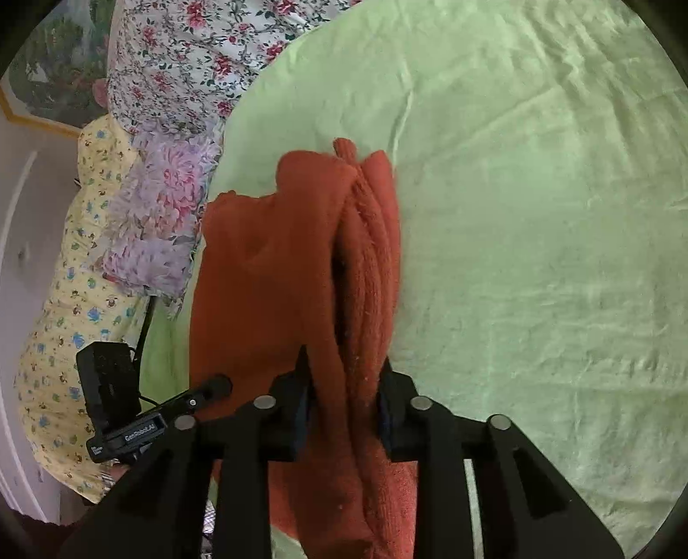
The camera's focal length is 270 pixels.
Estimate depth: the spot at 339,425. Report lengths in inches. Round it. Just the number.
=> 4
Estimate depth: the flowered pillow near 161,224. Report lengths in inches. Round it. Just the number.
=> 17
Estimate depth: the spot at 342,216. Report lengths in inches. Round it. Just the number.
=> 5
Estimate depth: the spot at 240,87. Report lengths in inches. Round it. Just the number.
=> 13
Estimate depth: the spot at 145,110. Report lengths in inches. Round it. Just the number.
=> 14
